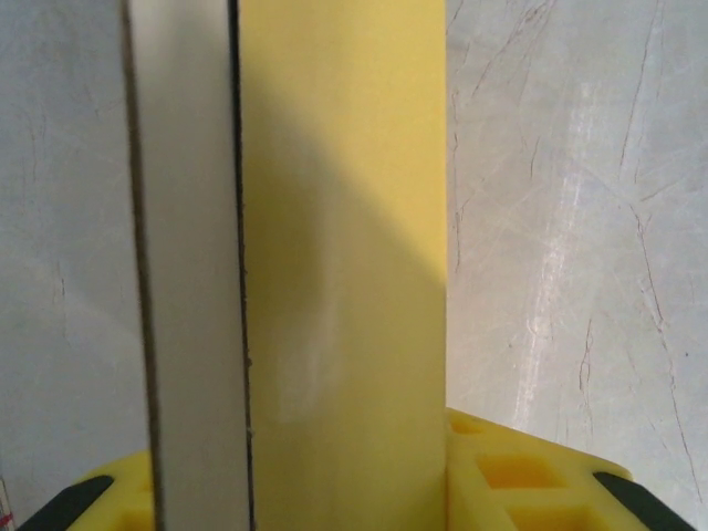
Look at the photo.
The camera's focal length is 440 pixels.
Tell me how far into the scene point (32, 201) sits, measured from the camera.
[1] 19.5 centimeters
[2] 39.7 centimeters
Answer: 1
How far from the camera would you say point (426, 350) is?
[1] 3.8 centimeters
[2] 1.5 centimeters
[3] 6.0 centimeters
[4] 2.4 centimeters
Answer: 3
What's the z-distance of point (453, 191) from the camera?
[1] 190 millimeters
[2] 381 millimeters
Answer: 1
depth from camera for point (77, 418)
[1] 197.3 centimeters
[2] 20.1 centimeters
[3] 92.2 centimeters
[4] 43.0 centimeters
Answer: 2
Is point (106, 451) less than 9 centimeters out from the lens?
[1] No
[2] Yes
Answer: 1
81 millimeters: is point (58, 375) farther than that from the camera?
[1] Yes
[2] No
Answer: 1
